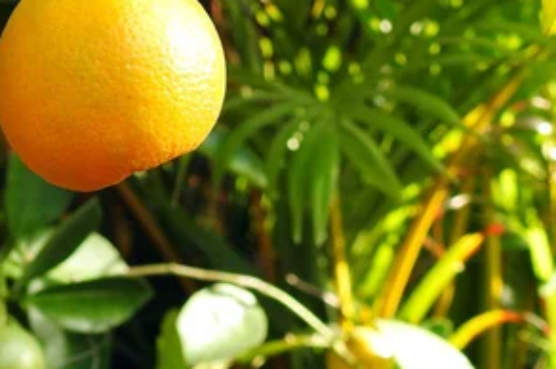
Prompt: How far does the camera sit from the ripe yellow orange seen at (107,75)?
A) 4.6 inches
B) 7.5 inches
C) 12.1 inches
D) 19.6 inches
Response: D

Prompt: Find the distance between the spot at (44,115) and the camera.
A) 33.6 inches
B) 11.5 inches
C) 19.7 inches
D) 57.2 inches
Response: C

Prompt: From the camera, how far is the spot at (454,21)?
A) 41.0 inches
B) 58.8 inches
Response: A

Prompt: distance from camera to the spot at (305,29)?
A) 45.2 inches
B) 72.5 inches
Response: A

